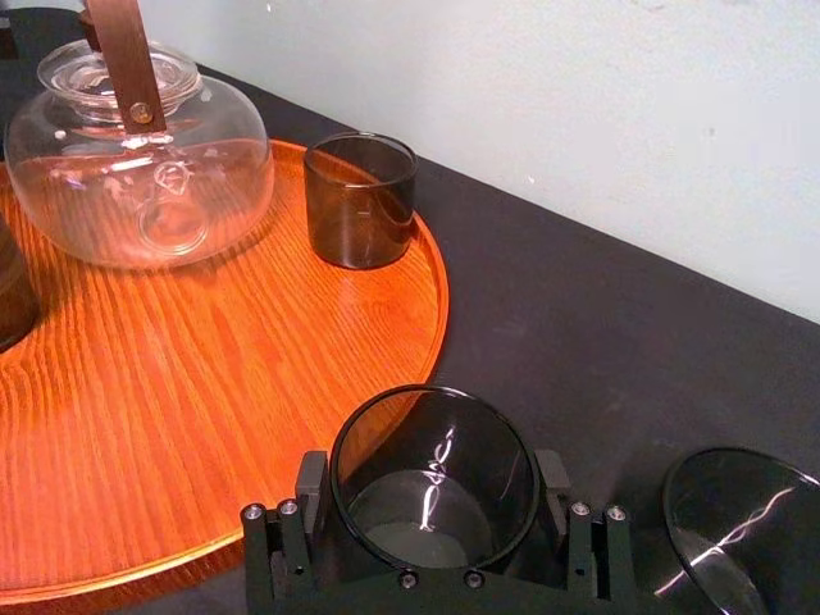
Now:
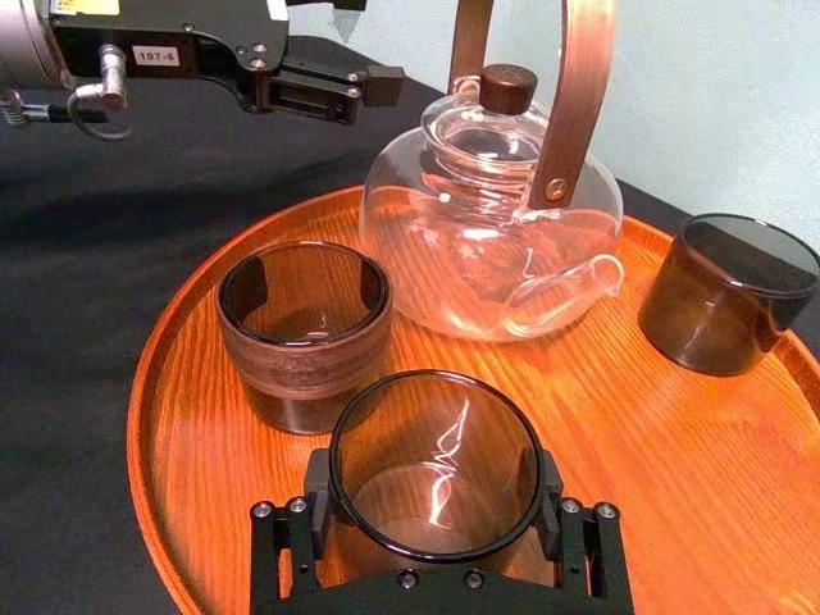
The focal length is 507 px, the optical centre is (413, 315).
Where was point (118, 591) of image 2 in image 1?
out of view
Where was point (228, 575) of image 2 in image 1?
out of view
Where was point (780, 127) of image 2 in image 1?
[437, 62]
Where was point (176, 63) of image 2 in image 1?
out of view
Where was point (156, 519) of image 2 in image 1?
out of view
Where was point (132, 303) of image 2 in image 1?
out of view
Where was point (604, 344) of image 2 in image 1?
[272, 258]
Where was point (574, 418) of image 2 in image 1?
[224, 319]
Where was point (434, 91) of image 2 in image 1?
hidden
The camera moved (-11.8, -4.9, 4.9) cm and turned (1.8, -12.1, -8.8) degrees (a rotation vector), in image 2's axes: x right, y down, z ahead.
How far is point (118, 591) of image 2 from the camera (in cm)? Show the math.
In image 1: out of view, so can't triangulate
Estimated depth ≈ 17.3 cm
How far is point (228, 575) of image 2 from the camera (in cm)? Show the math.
In image 1: out of view, so can't triangulate
Estimated depth ≈ 17.6 cm
